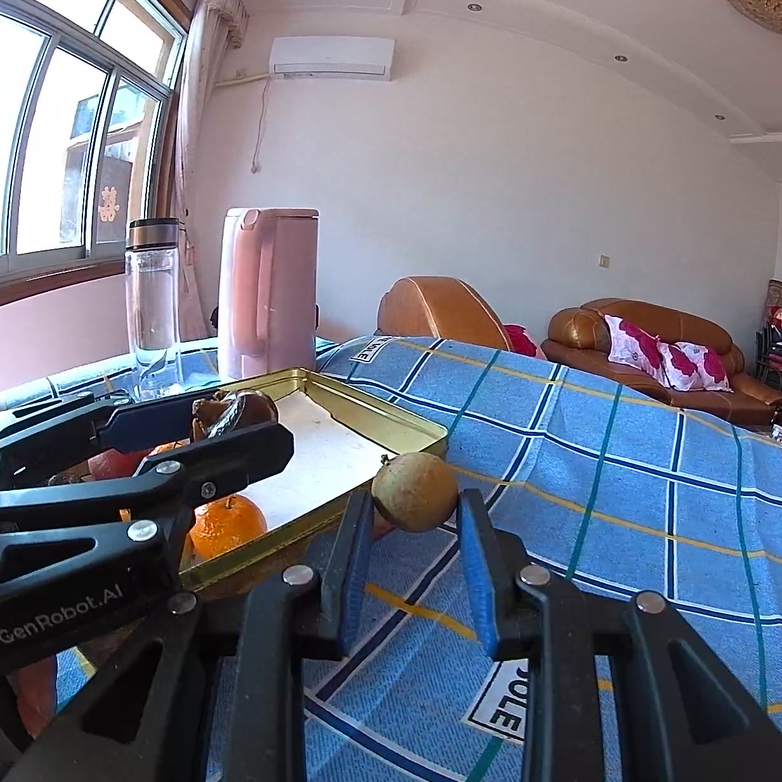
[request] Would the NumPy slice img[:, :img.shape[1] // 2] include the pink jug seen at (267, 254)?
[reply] yes
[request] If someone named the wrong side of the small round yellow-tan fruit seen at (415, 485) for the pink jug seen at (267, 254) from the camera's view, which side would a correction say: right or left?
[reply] left
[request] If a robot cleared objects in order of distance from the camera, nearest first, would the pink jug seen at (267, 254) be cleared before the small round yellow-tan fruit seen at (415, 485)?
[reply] no
